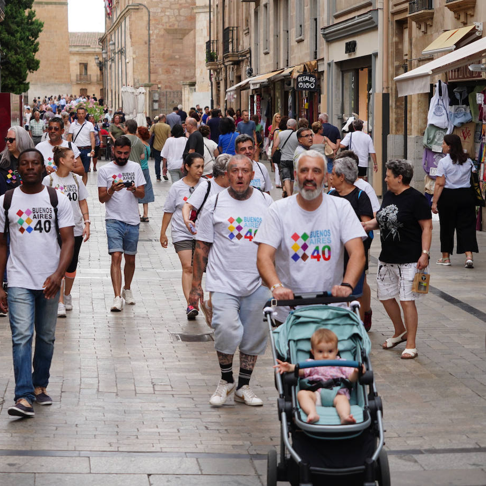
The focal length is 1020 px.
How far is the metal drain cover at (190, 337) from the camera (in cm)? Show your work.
Endpoints: (174, 337), (212, 337)
True span ≈ 34.5 cm
Apparent span = 212 - 174 = 38 px
Distance from the camera = focal length · true span / apparent span = 1020 · 34.5 / 38 = 926.1 cm
